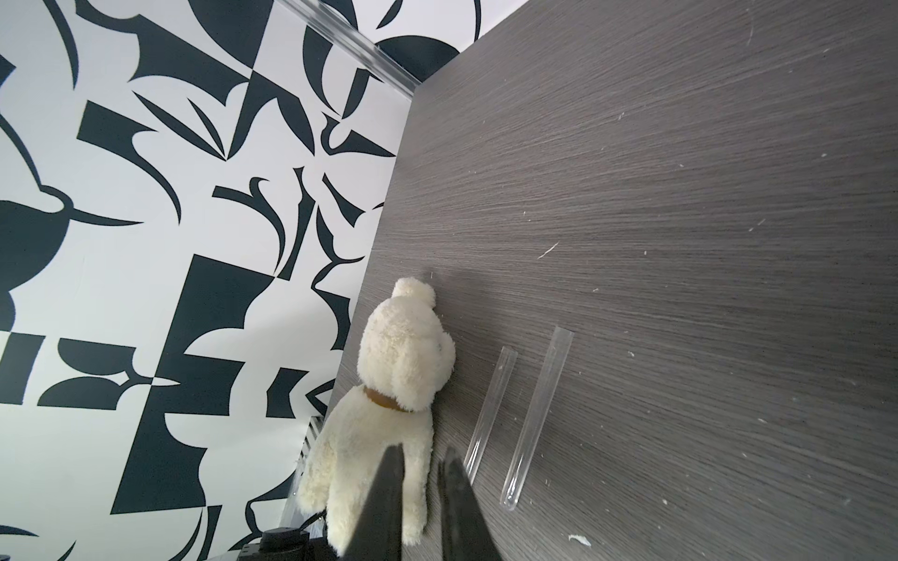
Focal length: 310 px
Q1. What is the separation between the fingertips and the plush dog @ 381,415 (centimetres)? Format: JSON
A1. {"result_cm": 24.0}

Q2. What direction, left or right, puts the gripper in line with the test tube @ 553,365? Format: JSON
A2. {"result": "right"}

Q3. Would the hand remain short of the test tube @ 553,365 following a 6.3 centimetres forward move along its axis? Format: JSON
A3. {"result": true}

